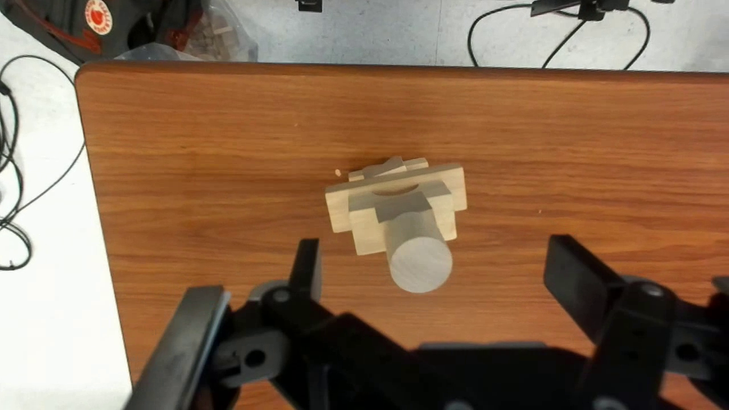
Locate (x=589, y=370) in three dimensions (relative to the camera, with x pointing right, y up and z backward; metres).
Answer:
(0.043, -0.032, -0.080)

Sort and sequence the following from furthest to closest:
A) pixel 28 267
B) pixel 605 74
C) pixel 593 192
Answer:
1. pixel 28 267
2. pixel 593 192
3. pixel 605 74

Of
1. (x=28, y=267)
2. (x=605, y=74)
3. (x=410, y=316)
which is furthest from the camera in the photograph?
(x=28, y=267)

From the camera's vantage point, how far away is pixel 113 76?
0.299 m

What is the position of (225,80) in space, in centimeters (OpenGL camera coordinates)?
(-10.0, 9.2, -30.2)

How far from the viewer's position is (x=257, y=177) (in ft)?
1.066

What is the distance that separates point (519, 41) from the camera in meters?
1.007

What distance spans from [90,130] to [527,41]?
97.9 centimetres

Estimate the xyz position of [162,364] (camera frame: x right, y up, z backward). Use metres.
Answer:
(-0.042, -0.033, -0.087)

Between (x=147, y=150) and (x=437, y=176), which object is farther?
(x=147, y=150)

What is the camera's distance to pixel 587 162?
328 millimetres

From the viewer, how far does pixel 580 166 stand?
0.329 metres

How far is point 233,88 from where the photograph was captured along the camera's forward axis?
304 mm

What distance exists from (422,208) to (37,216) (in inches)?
50.81

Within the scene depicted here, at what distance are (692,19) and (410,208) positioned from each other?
3.823ft

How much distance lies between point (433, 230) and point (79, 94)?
0.912 feet

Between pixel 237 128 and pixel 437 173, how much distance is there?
15.4cm

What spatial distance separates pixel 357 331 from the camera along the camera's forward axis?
9.3 centimetres

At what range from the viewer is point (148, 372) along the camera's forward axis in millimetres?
85

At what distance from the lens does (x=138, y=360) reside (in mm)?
375

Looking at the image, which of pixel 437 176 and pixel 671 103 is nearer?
pixel 437 176

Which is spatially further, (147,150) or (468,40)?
(468,40)

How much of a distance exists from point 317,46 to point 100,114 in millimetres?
771
